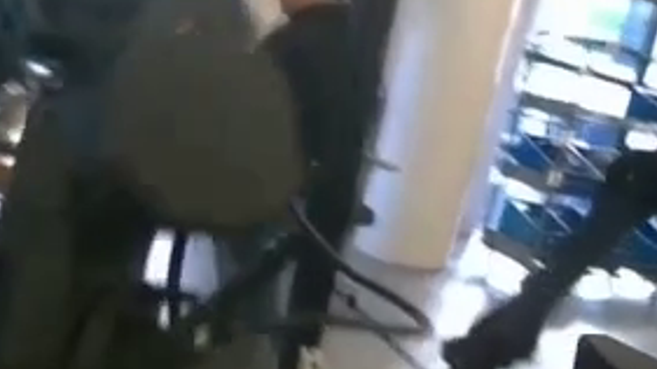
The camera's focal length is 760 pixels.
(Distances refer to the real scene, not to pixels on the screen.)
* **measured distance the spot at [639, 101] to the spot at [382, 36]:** 15.8 feet
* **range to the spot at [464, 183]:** 14.8 feet
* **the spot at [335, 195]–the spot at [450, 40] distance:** 12.6 feet
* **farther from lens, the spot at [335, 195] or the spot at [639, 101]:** the spot at [639, 101]
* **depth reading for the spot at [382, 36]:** 2.4 feet
